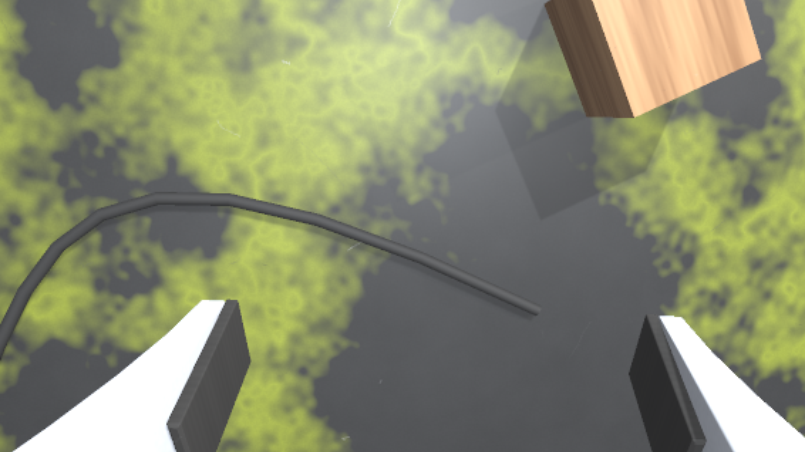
If the hand keeps moving straight where it points, how far until the fingertips are level with the point at (334, 63)?
Options: 16.3 centimetres | 8.9 centimetres | 29.9 centimetres
16.3 centimetres
What distance lies between the block at pixel (654, 24) and the tips of the gripper?
Options: 10.1 centimetres | 15.3 centimetres
15.3 centimetres
Along the direction of approach, how far does the point at (71, 343) lie ahead of the tips?
Options: 2.3 centimetres | 10.6 centimetres | 3.9 centimetres | 6.4 centimetres
10.6 centimetres
